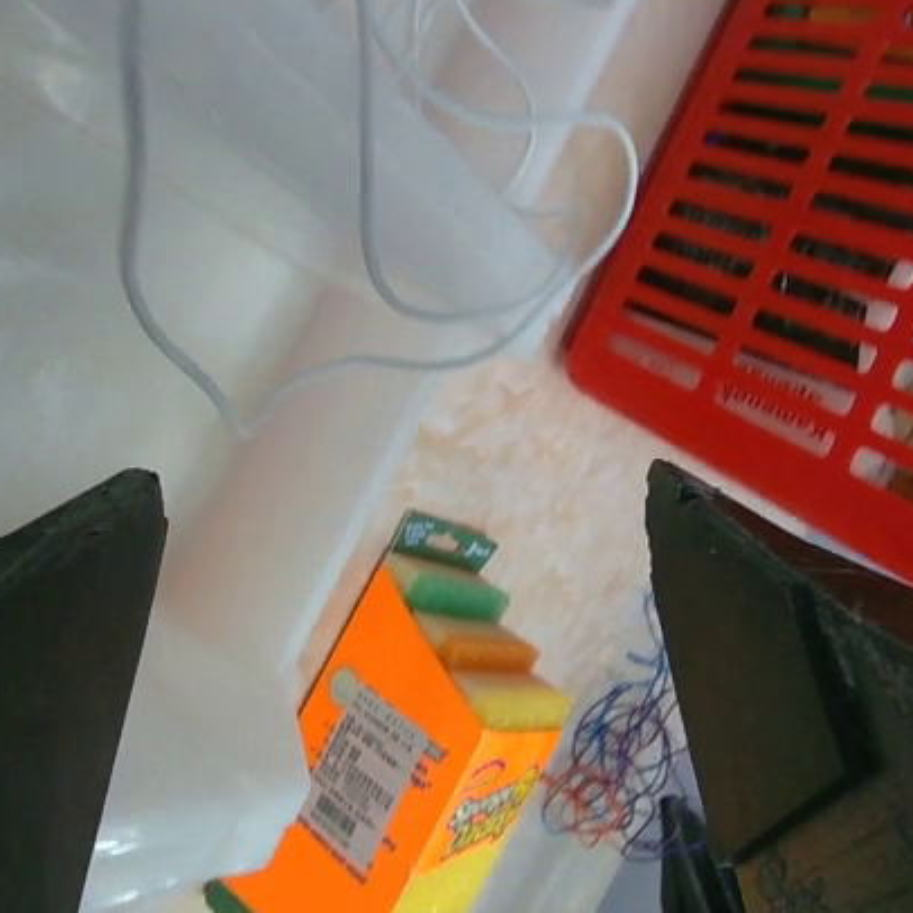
Give me the fingertip distance to the orange box at pixel (419, 790).
Options: 0.102m | 0.177m
0.177m
